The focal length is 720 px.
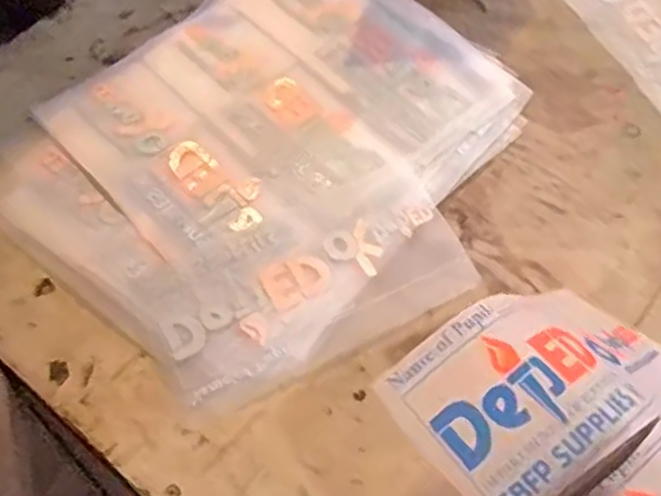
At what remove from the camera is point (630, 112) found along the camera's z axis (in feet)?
2.049

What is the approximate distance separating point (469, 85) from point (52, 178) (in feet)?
1.125

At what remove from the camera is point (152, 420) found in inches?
17.74

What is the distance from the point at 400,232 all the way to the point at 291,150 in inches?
4.24

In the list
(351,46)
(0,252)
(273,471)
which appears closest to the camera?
(273,471)

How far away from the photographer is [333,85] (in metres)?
0.589

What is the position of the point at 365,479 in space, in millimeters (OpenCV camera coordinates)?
(20, 144, 454)

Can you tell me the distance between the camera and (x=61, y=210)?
0.509 meters

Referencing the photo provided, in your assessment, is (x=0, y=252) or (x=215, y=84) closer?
(x=0, y=252)

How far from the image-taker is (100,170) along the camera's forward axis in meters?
0.523

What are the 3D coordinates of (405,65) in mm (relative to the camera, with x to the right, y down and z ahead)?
(62, -155, 602)

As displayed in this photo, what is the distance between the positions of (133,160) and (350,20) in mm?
236

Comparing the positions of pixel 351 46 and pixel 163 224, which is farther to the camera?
pixel 351 46

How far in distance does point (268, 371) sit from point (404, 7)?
356 millimetres

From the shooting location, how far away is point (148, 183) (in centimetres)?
52.9

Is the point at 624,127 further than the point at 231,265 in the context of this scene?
Yes

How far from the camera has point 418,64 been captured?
0.605 metres

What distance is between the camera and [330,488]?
44.9 centimetres

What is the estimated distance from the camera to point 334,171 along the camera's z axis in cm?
55.6

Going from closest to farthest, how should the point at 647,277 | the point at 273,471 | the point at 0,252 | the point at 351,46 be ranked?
the point at 273,471 < the point at 0,252 < the point at 647,277 < the point at 351,46

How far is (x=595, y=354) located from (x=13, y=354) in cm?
36.3

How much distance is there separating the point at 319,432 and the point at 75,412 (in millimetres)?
155

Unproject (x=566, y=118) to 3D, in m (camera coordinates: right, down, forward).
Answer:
(0.199, -0.110, 0.615)
